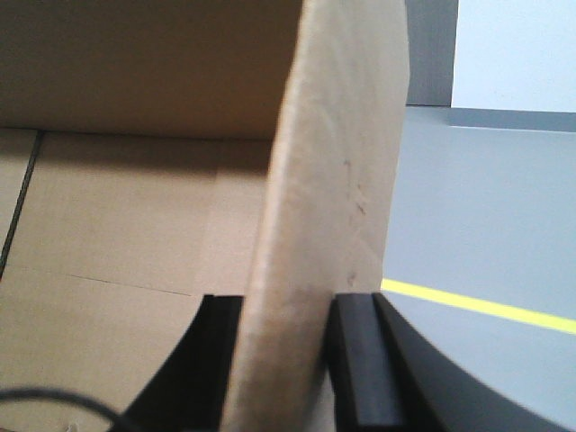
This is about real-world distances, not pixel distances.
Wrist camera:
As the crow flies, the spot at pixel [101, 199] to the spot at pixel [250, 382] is 35 centimetres.
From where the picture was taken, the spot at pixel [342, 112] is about 12 centimetres away.
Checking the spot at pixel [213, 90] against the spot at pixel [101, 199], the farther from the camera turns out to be the spot at pixel [101, 199].
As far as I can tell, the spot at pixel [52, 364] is 36 centimetres from the camera.
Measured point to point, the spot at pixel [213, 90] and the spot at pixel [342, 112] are 19 centimetres apart.
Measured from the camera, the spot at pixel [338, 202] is 12 centimetres away.
